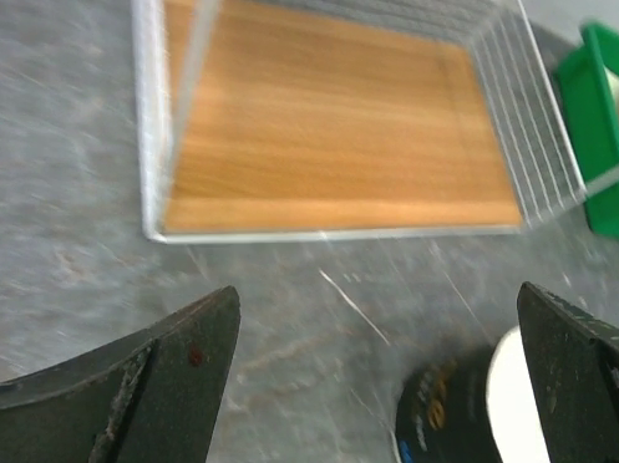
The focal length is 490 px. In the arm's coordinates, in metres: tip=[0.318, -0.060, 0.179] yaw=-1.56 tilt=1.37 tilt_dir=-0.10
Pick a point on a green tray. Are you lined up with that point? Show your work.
Green tray: pixel (615, 214)
Going straight down, the gripper lands at: (249, 383)
Error right in the picture ≈ 0.313 m
Error up in the picture ≈ 0.170 m
Picture right, in the arm's axes = (cos(yaw), sin(yaw)) = (cos(-1.56), sin(-1.56)) = (0.011, -1.000)
Picture up, in the arm's axes = (-sin(yaw), cos(yaw)) = (1.000, 0.011)
Move = error right × picture right + error up × picture up = 0.313 × (0.011, -1.000) + 0.170 × (1.000, 0.011) = (0.173, -0.311) m
New position = tip + move = (0.318, -0.060) + (0.173, -0.311) = (0.491, -0.371) m
Length of the move = √(0.173² + (-0.311)²) = 0.356 m
Lined up (within 0.02 m)? 0.356 ≥ 0.02, so no
